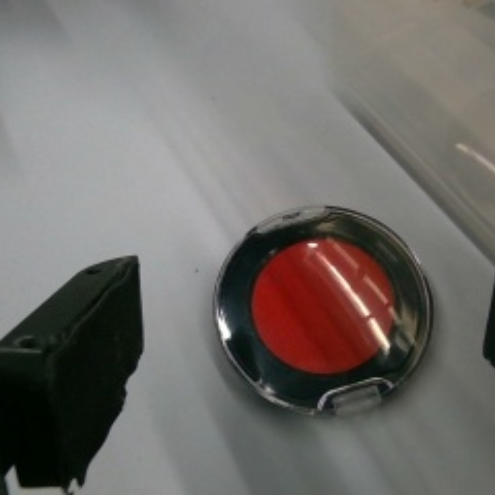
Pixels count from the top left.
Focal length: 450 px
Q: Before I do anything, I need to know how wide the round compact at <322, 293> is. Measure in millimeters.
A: Approx. 61 mm.
